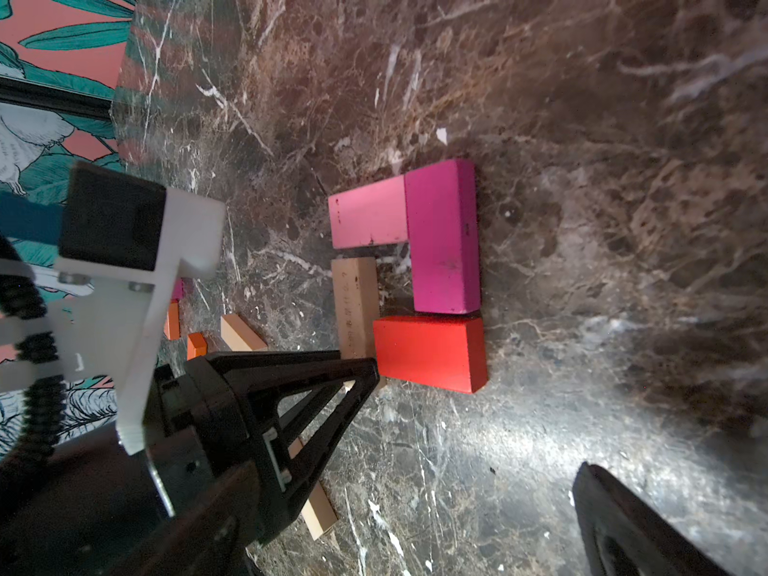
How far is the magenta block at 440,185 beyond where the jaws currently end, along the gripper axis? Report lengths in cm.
7.9
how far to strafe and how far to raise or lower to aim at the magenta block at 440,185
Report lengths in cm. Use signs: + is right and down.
[+1.1, -6.6]
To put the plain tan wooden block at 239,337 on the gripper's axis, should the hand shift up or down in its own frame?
down
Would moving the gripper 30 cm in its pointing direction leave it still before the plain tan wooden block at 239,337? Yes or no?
No
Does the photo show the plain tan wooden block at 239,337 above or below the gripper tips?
Above
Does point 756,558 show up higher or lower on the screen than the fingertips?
Lower
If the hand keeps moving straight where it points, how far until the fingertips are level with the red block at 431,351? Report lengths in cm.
6.3
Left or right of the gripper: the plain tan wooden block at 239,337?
left
